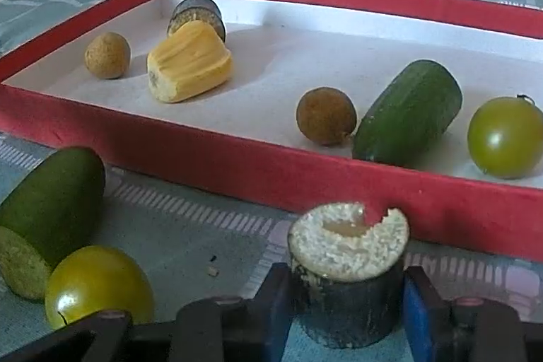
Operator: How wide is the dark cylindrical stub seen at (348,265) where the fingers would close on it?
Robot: Around 28 mm across.
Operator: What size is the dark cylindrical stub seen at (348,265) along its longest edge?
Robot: Roughly 41 mm.
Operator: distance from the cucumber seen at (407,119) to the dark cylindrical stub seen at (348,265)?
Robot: Somewhere around 96 mm.
